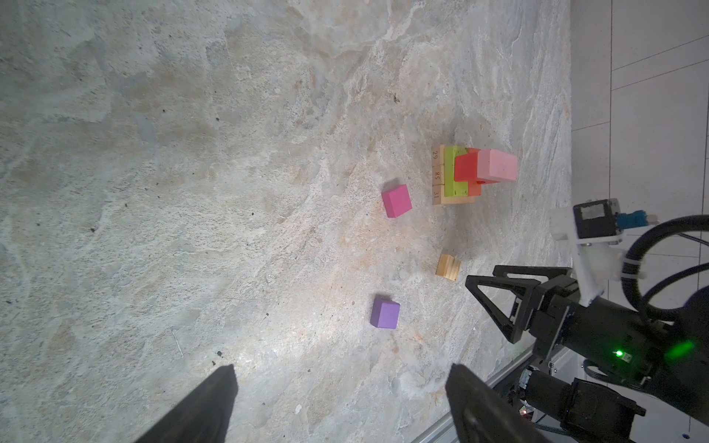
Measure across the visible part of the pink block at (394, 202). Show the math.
True span ~ 3.4 cm
Edge pixels: (384, 205), (410, 198)
Span in pixels = sqrt((410 - 384)**2 + (205 - 198)**2) = 27 px
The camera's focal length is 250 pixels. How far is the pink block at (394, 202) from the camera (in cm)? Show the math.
Distance = focal length * true span / span in pixels = 250 * 3.4 / 27 = 31.5 cm
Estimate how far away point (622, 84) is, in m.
0.53
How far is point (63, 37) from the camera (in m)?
0.17
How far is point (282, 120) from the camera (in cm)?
23.9
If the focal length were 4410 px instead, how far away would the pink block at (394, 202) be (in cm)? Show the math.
Distance = focal length * true span / span in pixels = 4410 * 3.4 / 27 = 555.3 cm
